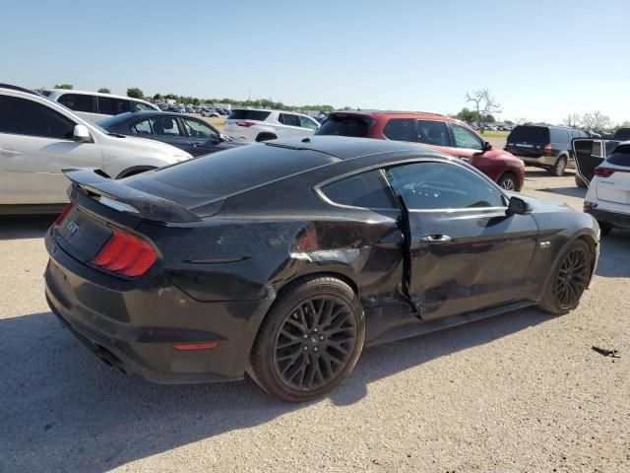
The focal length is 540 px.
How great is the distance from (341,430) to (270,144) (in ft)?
7.28

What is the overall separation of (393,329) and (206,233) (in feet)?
5.00

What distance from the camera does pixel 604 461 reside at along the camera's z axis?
2932 millimetres

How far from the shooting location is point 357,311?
3365 millimetres

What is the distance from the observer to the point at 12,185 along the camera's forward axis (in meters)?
6.40

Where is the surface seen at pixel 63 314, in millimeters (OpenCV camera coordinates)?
(-1458, 454, 3119)

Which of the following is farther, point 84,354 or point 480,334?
point 480,334

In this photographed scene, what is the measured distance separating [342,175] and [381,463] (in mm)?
1731

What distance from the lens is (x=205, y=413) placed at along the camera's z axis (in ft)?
10.2

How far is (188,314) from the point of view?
2.78m

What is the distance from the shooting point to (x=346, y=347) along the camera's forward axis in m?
3.36

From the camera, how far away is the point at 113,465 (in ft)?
8.56

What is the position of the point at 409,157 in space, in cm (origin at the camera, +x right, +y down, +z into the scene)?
(68, -58, 391)

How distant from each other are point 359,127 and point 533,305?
183 inches

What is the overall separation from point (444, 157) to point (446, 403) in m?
1.86

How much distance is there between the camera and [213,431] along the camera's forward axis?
2943 mm

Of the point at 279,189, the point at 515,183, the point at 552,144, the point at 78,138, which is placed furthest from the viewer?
the point at 552,144

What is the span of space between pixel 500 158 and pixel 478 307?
7.43 metres

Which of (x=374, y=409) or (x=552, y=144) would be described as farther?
(x=552, y=144)

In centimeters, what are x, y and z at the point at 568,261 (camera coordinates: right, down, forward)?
(231, 23, 491)

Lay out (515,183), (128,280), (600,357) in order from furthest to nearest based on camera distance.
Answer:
(515,183)
(600,357)
(128,280)

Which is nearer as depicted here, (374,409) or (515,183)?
(374,409)

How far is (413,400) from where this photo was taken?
3.40m
